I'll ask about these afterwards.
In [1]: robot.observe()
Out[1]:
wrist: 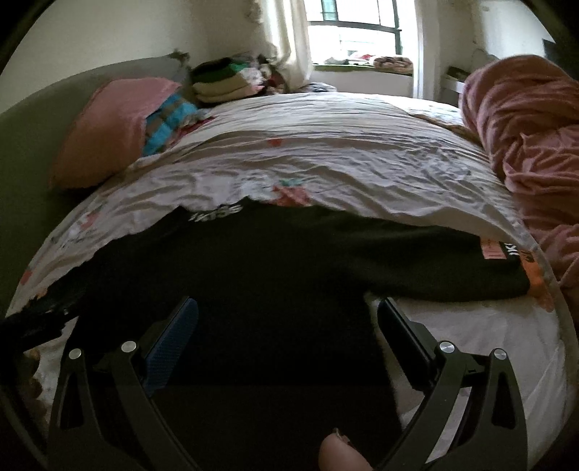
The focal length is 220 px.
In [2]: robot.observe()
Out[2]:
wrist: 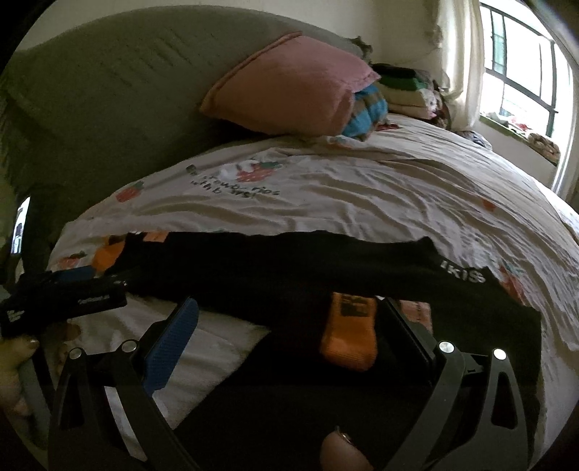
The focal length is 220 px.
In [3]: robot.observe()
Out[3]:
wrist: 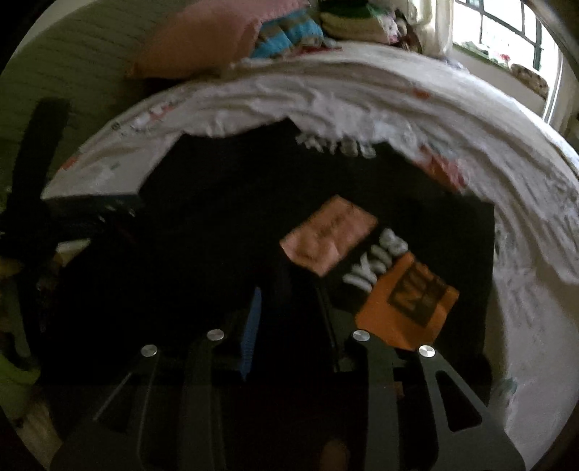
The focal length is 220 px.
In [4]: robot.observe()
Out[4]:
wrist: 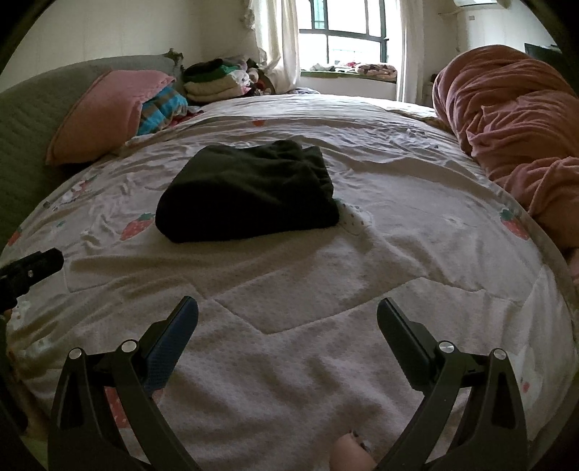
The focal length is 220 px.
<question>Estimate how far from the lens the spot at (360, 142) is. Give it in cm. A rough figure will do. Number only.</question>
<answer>47</answer>
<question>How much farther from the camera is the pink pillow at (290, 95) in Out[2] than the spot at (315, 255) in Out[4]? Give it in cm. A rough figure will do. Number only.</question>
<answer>34</answer>
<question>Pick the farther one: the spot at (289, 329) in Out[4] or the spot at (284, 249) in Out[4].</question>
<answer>spot at (284, 249) in Out[4]</answer>
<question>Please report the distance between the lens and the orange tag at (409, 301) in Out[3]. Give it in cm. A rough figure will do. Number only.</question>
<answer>12</answer>
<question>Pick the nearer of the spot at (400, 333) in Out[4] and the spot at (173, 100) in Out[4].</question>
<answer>spot at (400, 333) in Out[4]</answer>
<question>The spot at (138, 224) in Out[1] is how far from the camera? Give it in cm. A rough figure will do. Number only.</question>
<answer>39</answer>
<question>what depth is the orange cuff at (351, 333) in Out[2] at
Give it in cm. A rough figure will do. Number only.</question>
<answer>19</answer>
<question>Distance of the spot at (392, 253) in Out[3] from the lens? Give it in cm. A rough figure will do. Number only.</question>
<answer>14</answer>
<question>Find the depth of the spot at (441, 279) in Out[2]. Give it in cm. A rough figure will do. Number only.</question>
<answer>25</answer>
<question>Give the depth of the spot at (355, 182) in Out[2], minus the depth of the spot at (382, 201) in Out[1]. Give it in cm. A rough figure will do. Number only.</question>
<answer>8</answer>
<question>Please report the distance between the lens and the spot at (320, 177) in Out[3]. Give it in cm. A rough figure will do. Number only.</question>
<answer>20</answer>
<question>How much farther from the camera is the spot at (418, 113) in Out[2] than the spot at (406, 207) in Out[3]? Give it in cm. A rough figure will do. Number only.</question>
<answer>107</answer>
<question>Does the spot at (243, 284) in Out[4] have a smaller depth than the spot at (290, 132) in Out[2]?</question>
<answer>yes</answer>
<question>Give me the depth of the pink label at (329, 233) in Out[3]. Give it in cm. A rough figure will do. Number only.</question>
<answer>16</answer>
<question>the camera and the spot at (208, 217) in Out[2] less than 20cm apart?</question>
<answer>no</answer>
